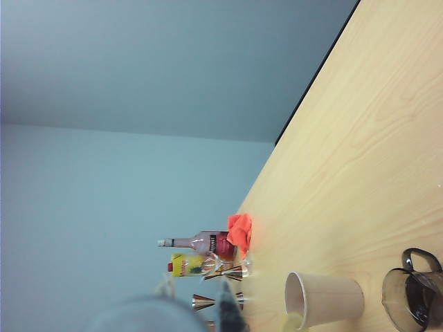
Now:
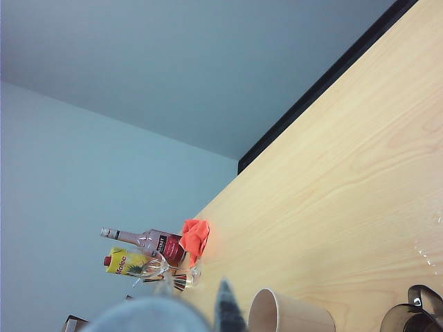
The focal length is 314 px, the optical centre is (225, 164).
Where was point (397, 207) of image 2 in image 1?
[393, 176]
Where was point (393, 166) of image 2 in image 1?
[384, 138]
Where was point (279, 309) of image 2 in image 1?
[304, 288]
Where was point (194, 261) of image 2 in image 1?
[245, 253]
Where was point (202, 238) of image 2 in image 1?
[246, 231]
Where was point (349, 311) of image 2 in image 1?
[371, 278]
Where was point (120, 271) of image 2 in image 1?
[183, 274]
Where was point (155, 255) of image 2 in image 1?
[209, 254]
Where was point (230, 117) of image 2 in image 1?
[255, 104]
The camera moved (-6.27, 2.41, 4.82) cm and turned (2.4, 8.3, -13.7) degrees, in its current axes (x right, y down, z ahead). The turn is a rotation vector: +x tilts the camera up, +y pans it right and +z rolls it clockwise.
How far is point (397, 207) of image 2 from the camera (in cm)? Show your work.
In image 1: (393, 176)
Lens distortion: small
Corrected for the turn = (393, 176) rotated by (-2.4, -8.3, 13.7) degrees = (331, 220)
Shift in x = 331 - 397 = -66 px
Pixels from centre = 331 - 225 = 106 px
Depth = (focal length * move right - pixels from centre * move ahead) / shift = (314 * (-6.27) - 106 * 4.82) / (-66) = (-1968.78 - 510.92) / (-66) = -2479.7 / (-66) = 37.6 cm
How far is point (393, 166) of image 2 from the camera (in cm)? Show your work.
In image 1: (384, 138)
Lens distortion: small
Corrected for the turn = (384, 138) rotated by (-2.4, -8.3, 13.7) degrees = (331, 183)
Shift in x = 331 - 393 = -62 px
Pixels from centre = 331 - 225 = 106 px
Depth = (focal length * move right - pixels from centre * move ahead) / shift = (314 * (-6.27) - 106 * 4.82) / (-62) = (-1968.78 - 510.92) / (-62) = -2479.7 / (-62) = 40.0 cm
